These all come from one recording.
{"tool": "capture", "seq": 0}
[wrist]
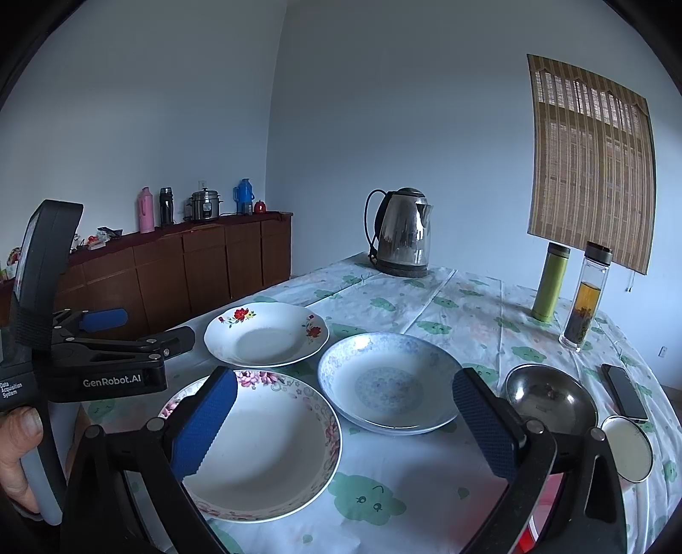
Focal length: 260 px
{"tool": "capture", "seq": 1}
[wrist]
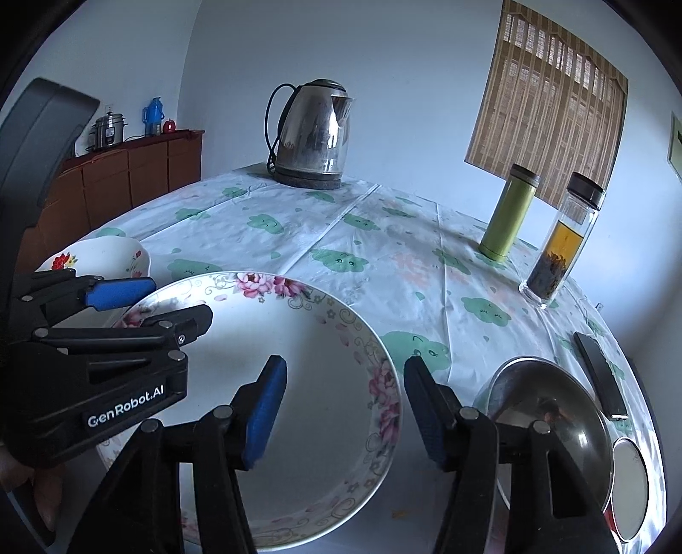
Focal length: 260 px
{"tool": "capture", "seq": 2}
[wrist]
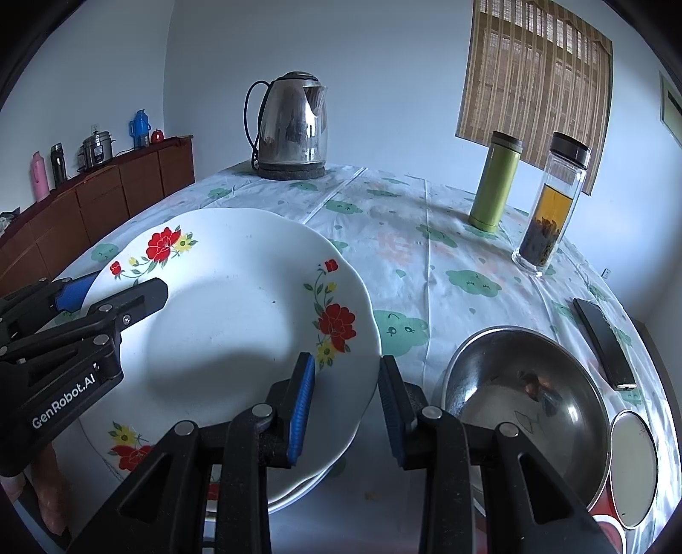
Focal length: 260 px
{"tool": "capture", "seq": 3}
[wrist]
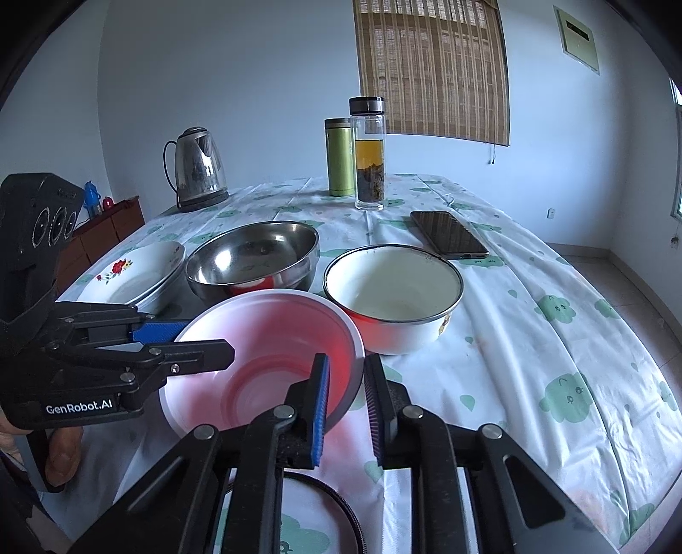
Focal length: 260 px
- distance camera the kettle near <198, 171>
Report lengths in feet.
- 2.0 ft.
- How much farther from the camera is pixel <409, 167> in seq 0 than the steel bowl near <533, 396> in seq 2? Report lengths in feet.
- 5.4 ft.
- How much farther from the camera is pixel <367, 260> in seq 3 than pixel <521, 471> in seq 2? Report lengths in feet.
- 0.6 ft.
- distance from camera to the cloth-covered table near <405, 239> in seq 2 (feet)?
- 1.1 ft.
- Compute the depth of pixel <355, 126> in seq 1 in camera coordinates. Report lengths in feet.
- 4.8 ft.
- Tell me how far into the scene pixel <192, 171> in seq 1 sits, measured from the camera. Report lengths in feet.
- 6.1 ft.
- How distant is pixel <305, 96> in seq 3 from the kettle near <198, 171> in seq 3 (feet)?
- 4.3 ft.
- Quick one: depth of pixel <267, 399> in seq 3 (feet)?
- 0.5 ft.
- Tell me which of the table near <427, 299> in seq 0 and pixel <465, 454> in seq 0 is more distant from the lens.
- The table near <427, 299> in seq 0.
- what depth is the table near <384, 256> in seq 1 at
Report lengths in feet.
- 1.1 ft.
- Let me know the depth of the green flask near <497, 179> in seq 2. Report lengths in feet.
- 1.2 ft.
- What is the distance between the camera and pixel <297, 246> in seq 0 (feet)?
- 8.5 ft.
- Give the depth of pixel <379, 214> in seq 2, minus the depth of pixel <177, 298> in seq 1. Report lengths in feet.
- 0.8 ft.
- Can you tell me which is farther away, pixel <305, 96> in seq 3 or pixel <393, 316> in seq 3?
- Pixel <305, 96> in seq 3.
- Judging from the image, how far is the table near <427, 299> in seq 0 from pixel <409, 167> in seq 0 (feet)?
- 5.2 ft.
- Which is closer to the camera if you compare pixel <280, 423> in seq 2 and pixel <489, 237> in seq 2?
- Pixel <280, 423> in seq 2.
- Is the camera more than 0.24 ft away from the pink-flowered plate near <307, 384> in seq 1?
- Yes.
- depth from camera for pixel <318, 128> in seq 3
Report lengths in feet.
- 5.1 ft.
